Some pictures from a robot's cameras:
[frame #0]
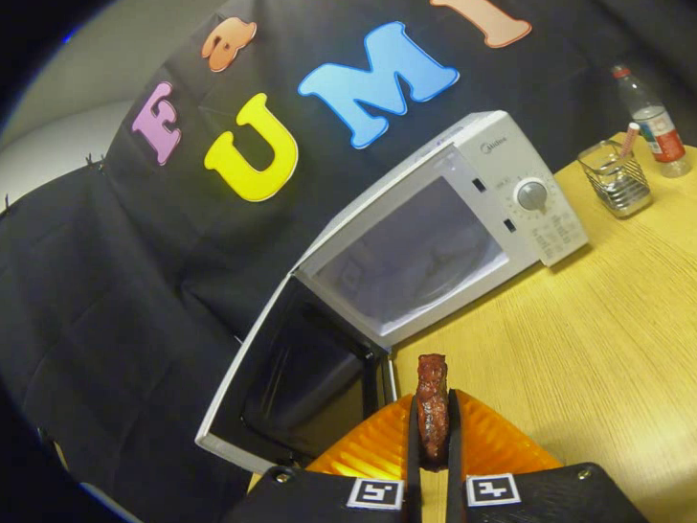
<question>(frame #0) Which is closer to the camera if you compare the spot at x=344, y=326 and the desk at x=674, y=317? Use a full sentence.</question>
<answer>Of the spot at x=344, y=326 and the desk at x=674, y=317, the lower depth value goes to the desk at x=674, y=317.</answer>
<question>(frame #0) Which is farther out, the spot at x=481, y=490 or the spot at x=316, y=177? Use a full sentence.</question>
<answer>Comparing how far the spot at x=481, y=490 and the spot at x=316, y=177 are from the camera, the farther is the spot at x=316, y=177.</answer>
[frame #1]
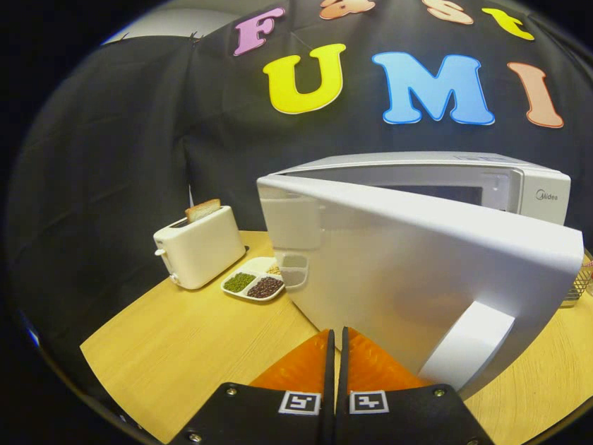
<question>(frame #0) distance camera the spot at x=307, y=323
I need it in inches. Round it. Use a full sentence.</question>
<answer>The spot at x=307, y=323 sits 15 inches from the camera.</answer>
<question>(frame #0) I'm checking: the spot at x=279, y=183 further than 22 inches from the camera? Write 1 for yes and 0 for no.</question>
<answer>1</answer>
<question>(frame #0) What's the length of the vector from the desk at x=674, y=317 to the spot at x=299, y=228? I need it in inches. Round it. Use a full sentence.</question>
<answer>The desk at x=674, y=317 and the spot at x=299, y=228 sit about 35 inches from each other.</answer>
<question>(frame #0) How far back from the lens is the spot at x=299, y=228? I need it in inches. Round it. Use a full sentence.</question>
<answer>The spot at x=299, y=228 is at a depth of 36 inches.</answer>
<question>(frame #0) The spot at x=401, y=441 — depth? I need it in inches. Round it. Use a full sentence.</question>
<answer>The spot at x=401, y=441 has a depth from the camera of 4 inches.</answer>
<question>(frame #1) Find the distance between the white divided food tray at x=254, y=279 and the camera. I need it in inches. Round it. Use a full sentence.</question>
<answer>The distance from the camera to the white divided food tray at x=254, y=279 is 19 inches.</answer>
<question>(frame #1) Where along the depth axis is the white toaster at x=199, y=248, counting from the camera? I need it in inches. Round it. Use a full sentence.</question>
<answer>The white toaster at x=199, y=248 appears at a camera distance of 19 inches.</answer>
